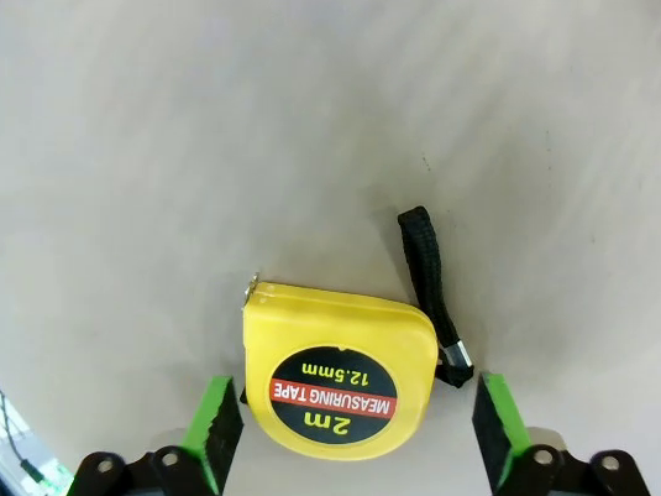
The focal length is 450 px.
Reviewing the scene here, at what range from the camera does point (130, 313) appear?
0.571 feet

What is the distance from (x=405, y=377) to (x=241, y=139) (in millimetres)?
91

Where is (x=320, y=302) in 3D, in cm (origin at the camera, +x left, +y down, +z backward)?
(0.3, 1.6, -13.6)

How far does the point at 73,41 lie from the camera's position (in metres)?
0.135

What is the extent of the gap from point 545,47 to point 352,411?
0.417 feet

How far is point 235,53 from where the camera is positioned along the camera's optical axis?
0.428 feet

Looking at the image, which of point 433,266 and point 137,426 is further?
point 137,426

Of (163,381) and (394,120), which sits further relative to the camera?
(163,381)

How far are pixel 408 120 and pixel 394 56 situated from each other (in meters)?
0.020

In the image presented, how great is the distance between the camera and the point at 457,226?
5.42 inches

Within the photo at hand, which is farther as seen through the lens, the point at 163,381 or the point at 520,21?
the point at 163,381

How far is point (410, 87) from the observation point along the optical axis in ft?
0.410

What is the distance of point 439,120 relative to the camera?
127mm

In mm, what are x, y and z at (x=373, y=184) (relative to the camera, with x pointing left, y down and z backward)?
(-13, -20, -138)

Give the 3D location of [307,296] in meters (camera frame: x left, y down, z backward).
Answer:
(0.007, 0.015, -0.139)

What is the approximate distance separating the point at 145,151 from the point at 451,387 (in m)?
0.138

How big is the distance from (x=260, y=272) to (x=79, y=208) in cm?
8.1

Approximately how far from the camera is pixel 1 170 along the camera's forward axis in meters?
0.165

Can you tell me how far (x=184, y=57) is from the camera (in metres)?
0.133

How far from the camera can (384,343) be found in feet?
0.429

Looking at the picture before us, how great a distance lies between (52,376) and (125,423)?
4.1 cm
